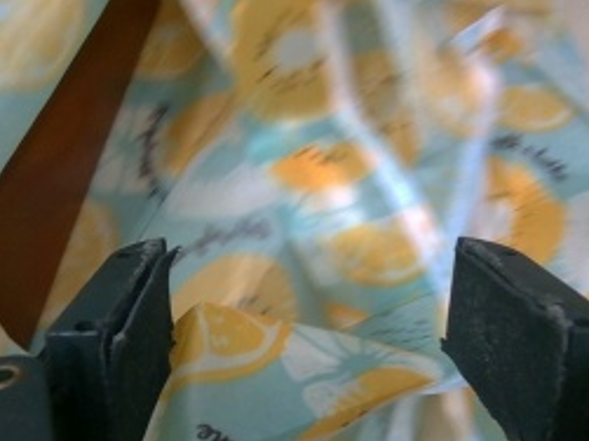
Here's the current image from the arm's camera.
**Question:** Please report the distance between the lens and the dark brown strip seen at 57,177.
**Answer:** 17.1 centimeters.

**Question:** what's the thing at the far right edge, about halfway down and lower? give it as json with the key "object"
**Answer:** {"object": "black gripper finger"}

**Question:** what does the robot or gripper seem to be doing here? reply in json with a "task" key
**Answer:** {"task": "handling a thin patterned sheet of cloth or plastic"}

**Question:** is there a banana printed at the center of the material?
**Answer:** no, the prints there are round citrus-like fruit.

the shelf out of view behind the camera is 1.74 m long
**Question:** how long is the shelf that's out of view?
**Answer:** 1.74 m

